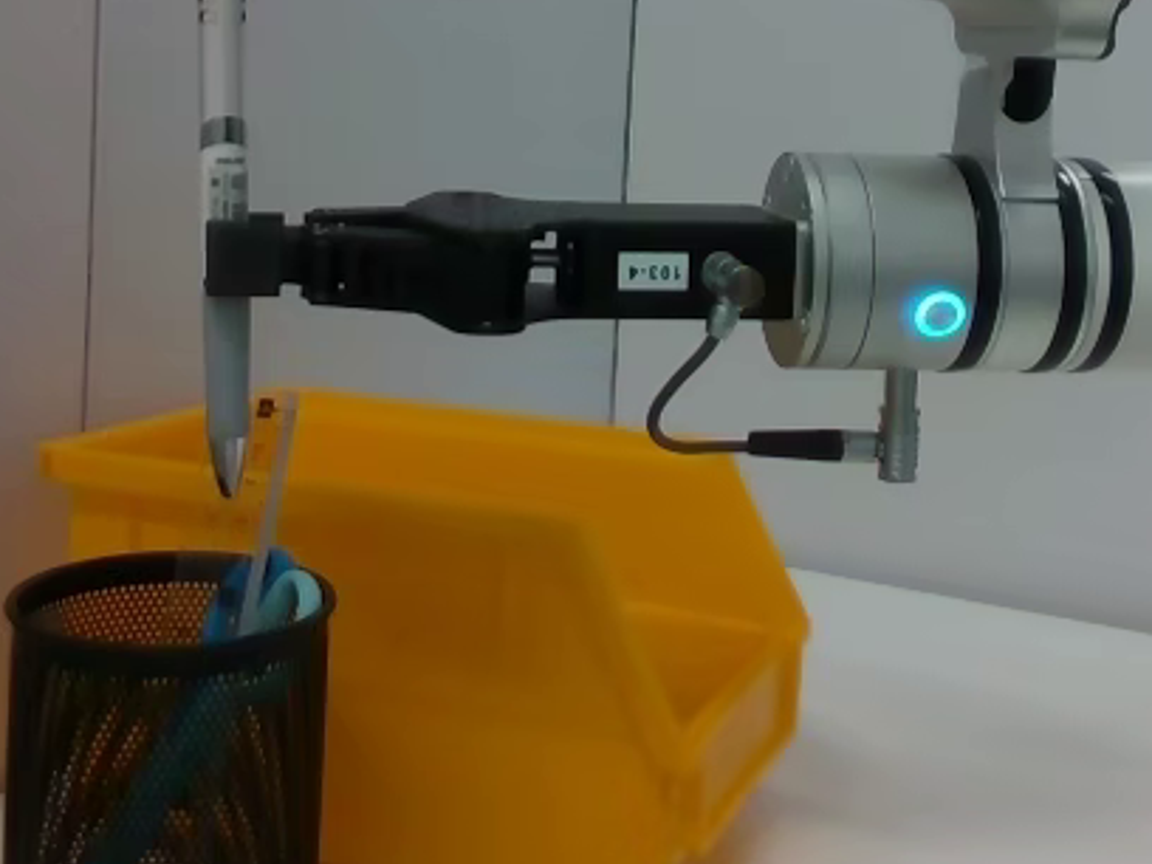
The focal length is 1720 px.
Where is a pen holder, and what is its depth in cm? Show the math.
Position in the image: (162, 744)
Endpoints: (8, 717), (319, 720)
Span in the image = sqrt((319 - 8)^2 + (720 - 717)^2) = 311 px
Real span: about 7.5 cm
Depth = focal length * real span / span in the image = 1720 * 7.5 / 311 = 41.5 cm
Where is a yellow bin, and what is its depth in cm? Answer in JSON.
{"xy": [568, 645], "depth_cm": 48.3}
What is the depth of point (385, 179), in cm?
75.2
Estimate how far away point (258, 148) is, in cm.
67.2
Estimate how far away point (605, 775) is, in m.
0.485
